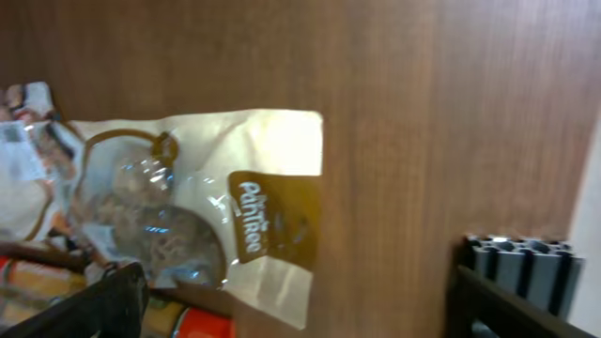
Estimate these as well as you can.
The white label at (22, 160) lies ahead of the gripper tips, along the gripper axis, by 16 cm.
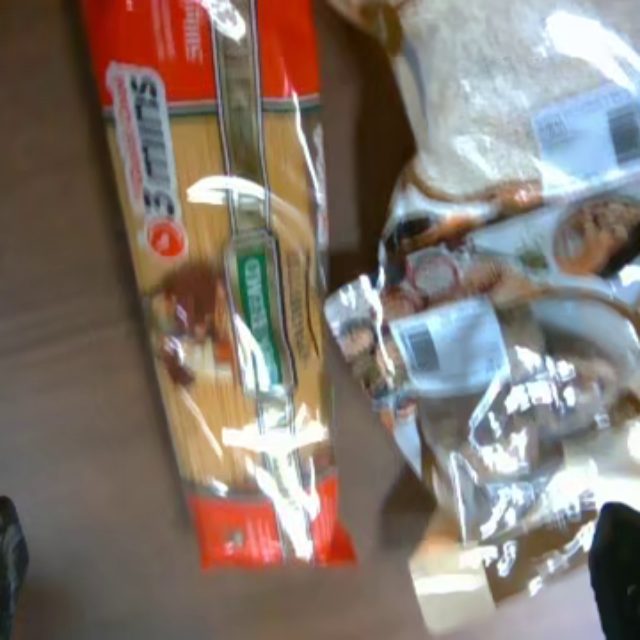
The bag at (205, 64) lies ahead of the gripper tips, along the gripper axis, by 16 cm.
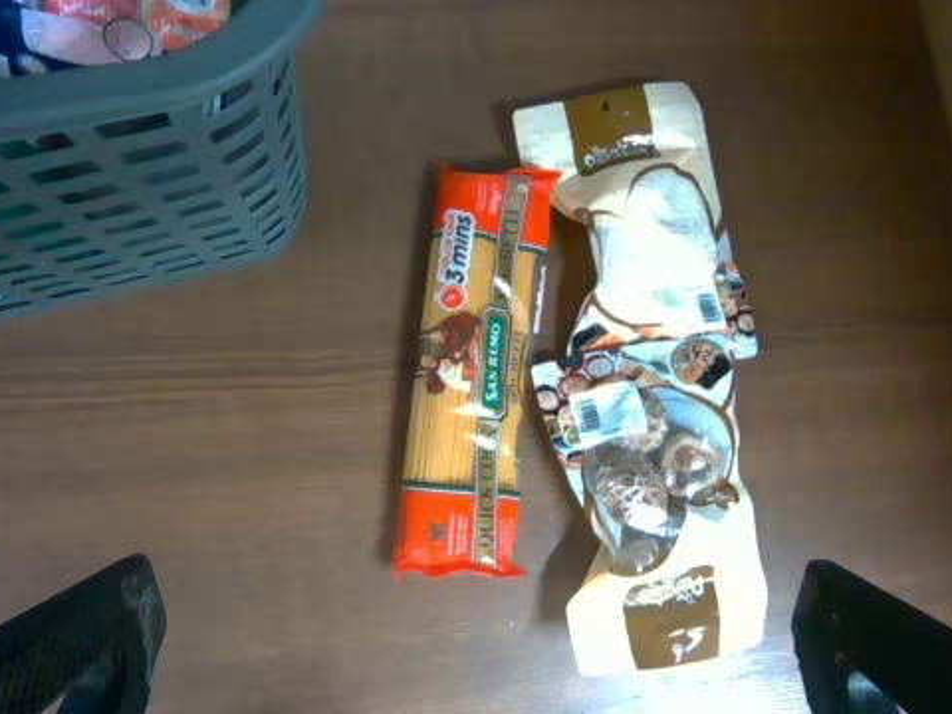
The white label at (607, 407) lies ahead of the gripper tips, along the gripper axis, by 34 cm.
